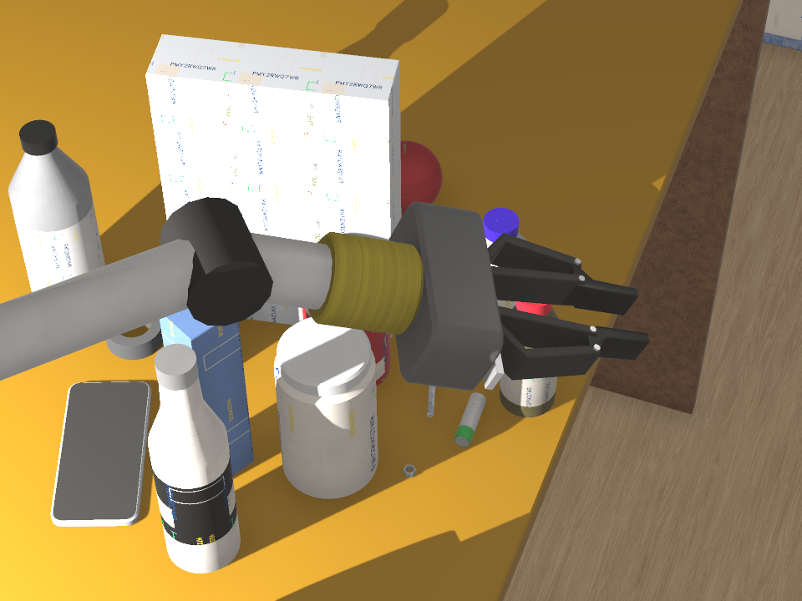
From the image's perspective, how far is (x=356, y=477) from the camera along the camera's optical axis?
1.464m

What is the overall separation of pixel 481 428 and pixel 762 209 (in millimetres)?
1599

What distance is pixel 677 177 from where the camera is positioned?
7.818ft

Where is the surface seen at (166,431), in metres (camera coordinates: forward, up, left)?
(1.319, -0.097, 0.173)

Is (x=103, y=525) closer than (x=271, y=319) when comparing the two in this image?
Yes

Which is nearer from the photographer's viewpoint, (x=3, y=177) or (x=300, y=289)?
(x=300, y=289)

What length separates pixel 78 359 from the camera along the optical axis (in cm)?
158.5

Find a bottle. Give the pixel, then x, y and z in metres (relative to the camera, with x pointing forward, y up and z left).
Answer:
(192, 468), at (1.331, -0.125, 0.155)

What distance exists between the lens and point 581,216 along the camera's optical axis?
1.701 m

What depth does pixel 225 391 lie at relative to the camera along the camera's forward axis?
1418 mm

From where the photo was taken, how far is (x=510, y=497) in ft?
4.862

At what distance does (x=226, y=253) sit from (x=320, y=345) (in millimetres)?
315

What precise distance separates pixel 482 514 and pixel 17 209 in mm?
469

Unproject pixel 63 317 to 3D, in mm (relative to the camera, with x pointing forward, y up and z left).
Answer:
(1052, -10, 199)

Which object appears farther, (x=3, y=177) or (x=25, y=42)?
(x=25, y=42)

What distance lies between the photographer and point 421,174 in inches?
65.31

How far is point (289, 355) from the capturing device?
139.1cm

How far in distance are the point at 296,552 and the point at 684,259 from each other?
3.854 ft
